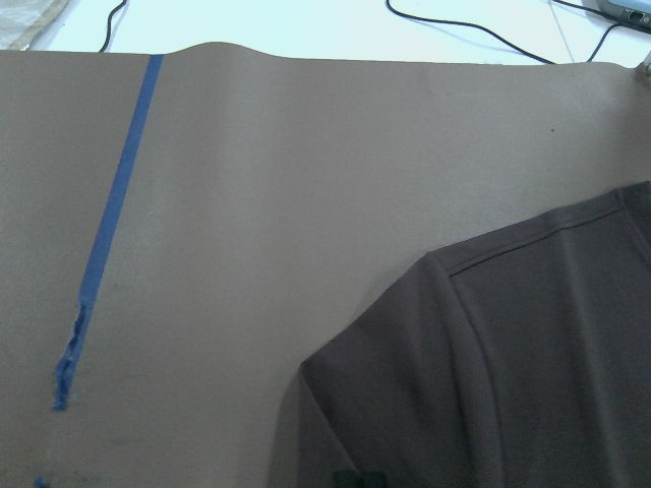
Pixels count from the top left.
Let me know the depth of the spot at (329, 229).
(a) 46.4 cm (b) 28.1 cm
b
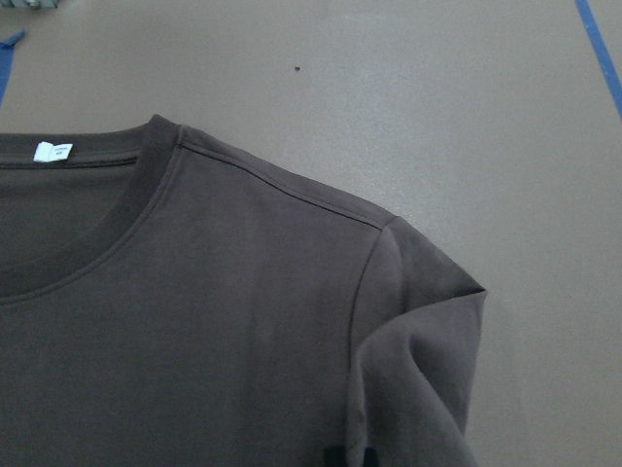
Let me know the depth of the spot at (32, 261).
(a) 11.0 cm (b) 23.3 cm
b
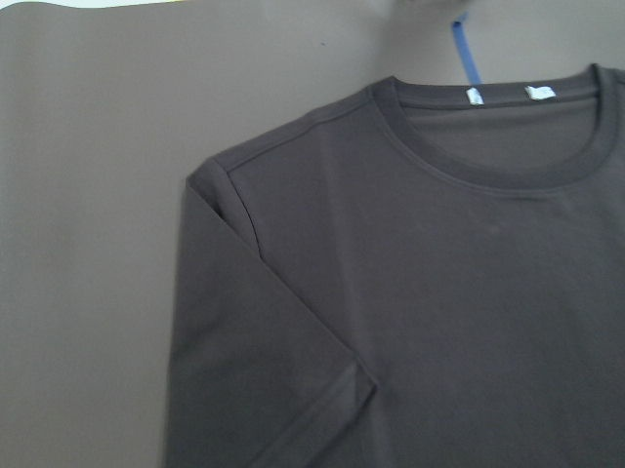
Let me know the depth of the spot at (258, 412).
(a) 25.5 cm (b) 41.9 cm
a
